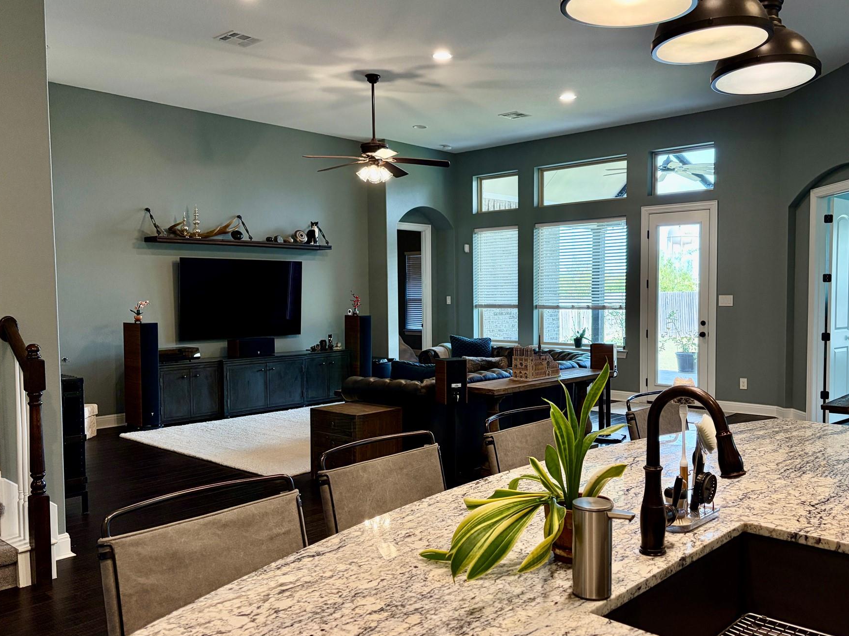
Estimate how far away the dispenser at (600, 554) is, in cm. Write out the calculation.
Edges: (601, 496), (602, 600)
True size ~ 19.7 cm
Size in pixels = sqrt((602 - 601)**2 + (600 - 496)**2) = 104 px
Focal length ~ 750 px
Distance from the camera = focal length * true size / size in pixels = 750 * 19.7 / 104 = 142.1 cm
